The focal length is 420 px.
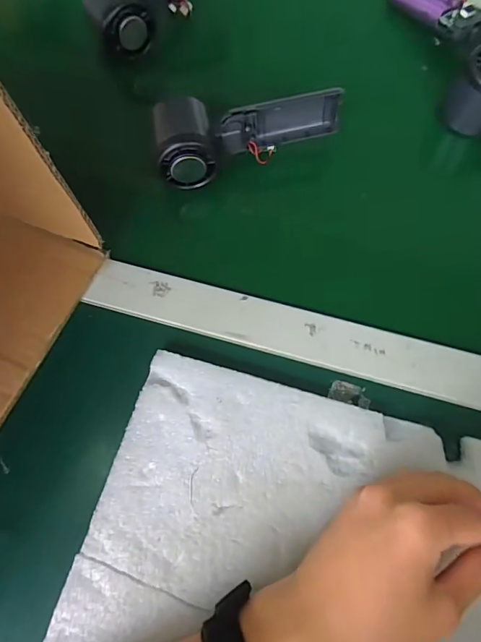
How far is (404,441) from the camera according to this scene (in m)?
0.28

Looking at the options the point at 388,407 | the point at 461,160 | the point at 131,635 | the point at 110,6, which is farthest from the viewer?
the point at 461,160

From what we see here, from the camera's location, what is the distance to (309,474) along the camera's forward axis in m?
0.28

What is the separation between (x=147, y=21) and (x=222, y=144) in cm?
16.8

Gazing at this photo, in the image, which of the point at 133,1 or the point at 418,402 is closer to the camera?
the point at 418,402

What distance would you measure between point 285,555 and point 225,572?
0.127 ft

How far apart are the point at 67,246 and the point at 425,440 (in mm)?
308

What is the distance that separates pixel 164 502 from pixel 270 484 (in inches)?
2.77

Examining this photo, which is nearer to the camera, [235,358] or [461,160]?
[235,358]

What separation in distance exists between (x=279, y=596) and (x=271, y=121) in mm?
355

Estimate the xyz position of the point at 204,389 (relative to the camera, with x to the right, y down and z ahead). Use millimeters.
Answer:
(-26, 49, 296)

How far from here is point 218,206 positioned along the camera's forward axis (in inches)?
16.16

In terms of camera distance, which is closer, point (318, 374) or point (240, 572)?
point (240, 572)

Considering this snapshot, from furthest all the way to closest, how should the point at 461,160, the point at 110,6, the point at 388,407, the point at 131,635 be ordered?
the point at 461,160
the point at 110,6
the point at 388,407
the point at 131,635

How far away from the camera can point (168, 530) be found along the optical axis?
0.872ft

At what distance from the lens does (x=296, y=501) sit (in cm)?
27.3

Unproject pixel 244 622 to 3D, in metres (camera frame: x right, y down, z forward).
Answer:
(0.002, 0.155, 0.215)

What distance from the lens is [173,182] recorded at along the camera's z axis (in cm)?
35.9

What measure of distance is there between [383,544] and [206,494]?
0.376 ft

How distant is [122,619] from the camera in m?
0.25

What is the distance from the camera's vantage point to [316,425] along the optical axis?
0.948ft

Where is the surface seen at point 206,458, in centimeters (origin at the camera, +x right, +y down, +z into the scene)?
(-2.3, 9.2, 28.0)

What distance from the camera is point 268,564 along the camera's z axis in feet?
0.85
